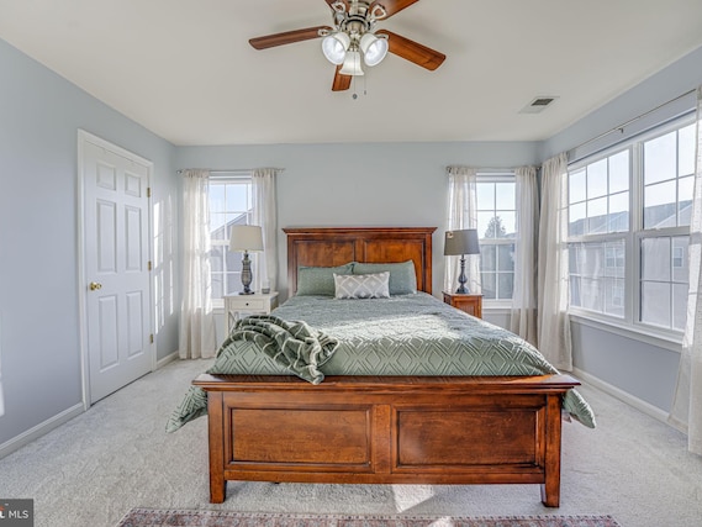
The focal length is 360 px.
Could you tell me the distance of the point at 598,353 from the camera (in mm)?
3339

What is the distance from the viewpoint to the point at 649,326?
286 centimetres

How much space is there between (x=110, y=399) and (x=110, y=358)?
34 cm

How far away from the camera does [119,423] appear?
256 cm

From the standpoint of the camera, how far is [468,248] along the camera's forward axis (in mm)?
3841

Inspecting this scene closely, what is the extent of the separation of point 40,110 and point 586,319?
15.7 ft

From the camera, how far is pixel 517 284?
426 centimetres

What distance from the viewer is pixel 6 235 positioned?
2.17 m

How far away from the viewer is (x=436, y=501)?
68.9 inches

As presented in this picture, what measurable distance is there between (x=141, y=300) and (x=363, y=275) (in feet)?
7.34

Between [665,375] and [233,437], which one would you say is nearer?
[233,437]

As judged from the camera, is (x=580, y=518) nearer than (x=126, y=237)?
Yes

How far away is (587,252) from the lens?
3.61 meters

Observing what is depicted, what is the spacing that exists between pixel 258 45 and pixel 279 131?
6.46ft

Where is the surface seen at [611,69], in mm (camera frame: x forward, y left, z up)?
(2652, -1881, 1402)

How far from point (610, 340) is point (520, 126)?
2.24 meters

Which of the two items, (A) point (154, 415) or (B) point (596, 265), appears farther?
(B) point (596, 265)

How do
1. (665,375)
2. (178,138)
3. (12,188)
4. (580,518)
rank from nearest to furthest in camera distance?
(580,518) < (12,188) < (665,375) < (178,138)

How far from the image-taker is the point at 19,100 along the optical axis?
228 centimetres

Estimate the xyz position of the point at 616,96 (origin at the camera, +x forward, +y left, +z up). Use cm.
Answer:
(309, -223, 141)

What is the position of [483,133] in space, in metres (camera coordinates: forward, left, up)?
(4.04, -1.46, 1.44)

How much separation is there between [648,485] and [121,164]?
442cm

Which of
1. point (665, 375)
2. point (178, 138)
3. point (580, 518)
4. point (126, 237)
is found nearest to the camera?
point (580, 518)
